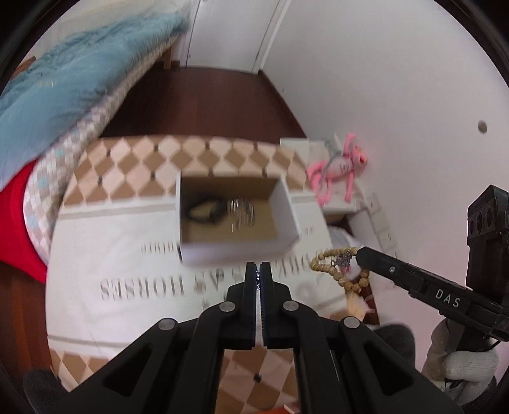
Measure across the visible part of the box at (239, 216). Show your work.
Actual size ≈ 19.4 cm
Endpoints: (179, 220), (294, 213)
Size in pixels = √((294 − 179)² + (220 − 213)²) = 115 px
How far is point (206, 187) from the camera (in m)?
0.325
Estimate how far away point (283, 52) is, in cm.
137.7
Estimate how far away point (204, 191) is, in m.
0.330
